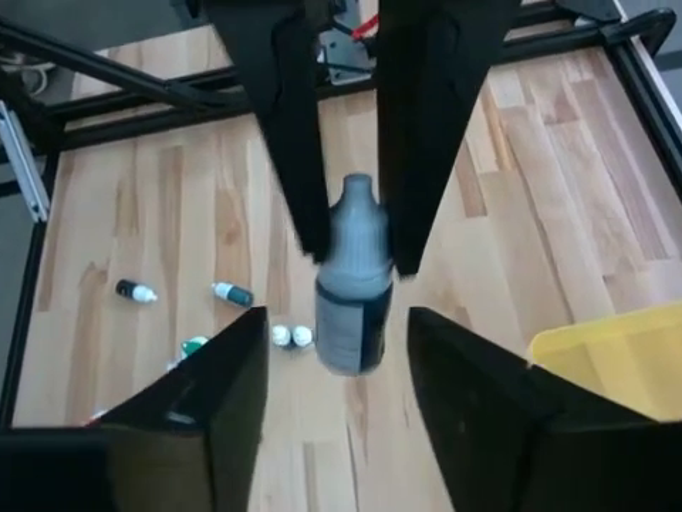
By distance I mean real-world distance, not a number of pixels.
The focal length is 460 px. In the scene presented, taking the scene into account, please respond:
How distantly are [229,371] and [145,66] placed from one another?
72.3cm

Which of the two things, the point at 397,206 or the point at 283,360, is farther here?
the point at 283,360

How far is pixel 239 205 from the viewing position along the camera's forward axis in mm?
552

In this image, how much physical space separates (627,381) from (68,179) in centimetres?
68.2

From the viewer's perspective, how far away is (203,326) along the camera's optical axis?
1.621ft

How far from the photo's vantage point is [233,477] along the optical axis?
0.071 meters

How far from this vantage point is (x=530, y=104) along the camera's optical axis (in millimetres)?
562

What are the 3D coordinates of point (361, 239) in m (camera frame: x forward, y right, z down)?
(0.099, 0.004, -0.004)

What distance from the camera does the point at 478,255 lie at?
0.493 m

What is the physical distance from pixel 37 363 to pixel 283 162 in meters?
0.546

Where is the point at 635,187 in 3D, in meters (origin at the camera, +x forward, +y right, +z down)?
(0.503, 0.305, -0.072)

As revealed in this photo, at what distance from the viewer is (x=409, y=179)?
9.3cm

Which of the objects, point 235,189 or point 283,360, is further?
point 235,189

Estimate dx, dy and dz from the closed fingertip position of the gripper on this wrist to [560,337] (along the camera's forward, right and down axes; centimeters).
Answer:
(30.6, 18.7, 5.3)

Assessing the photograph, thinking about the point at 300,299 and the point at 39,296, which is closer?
the point at 300,299

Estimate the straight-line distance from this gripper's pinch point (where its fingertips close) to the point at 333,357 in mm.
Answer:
10

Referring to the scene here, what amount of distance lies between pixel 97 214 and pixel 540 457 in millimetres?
617

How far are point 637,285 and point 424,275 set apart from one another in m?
0.198

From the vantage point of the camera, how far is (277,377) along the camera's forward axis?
0.464 metres

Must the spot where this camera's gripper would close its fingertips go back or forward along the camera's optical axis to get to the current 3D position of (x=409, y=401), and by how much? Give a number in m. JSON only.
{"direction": "forward", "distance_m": 0.332}

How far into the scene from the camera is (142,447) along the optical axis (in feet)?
0.126

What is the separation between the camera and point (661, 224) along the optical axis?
0.485m

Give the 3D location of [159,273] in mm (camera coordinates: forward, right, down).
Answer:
(526, -212, 21)

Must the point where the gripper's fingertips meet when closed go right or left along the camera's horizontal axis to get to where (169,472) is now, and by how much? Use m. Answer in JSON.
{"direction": "left", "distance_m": 0.018}

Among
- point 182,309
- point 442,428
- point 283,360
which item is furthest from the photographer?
point 182,309

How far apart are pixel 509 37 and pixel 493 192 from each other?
0.225m

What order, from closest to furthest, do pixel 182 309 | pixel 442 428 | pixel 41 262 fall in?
pixel 442 428 → pixel 182 309 → pixel 41 262
